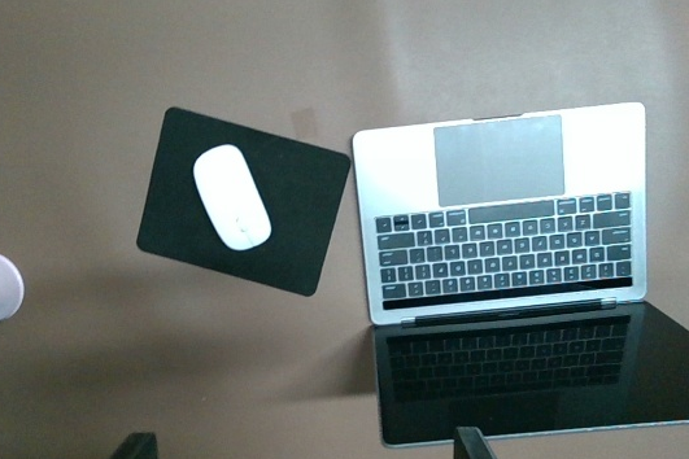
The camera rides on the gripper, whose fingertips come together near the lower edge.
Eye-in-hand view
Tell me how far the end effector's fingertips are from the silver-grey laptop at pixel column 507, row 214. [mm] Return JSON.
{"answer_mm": 425}
